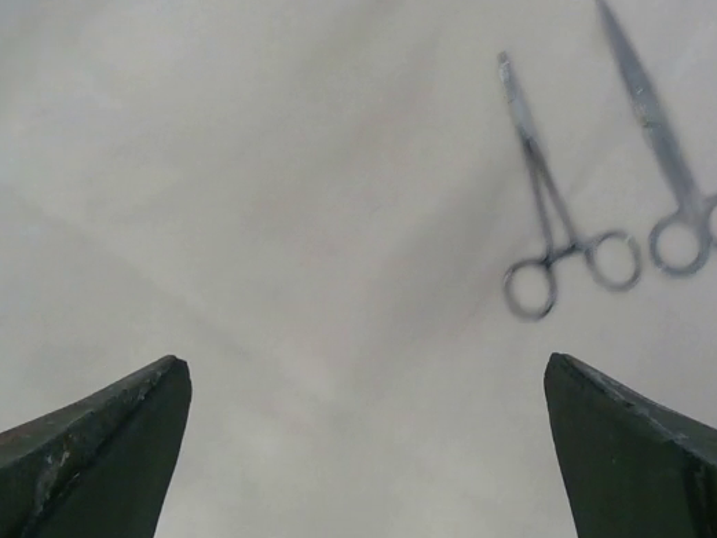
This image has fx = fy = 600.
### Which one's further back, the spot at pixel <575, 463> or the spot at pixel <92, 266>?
the spot at pixel <92, 266>

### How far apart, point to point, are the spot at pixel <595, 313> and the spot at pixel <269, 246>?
16.1 cm

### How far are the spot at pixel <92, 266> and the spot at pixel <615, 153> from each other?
26.3 cm

